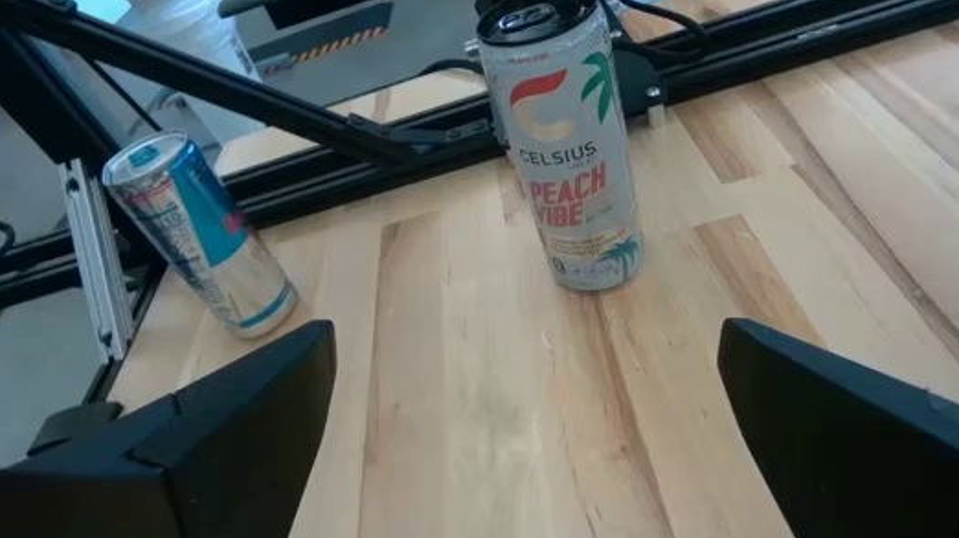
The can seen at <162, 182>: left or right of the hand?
Left.
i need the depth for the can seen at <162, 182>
About 322 mm.
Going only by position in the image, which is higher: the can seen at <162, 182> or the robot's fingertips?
The can seen at <162, 182>.
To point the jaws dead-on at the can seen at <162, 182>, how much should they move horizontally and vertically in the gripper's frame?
Left by 181 mm, down by 29 mm.
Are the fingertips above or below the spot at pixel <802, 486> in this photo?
Above.
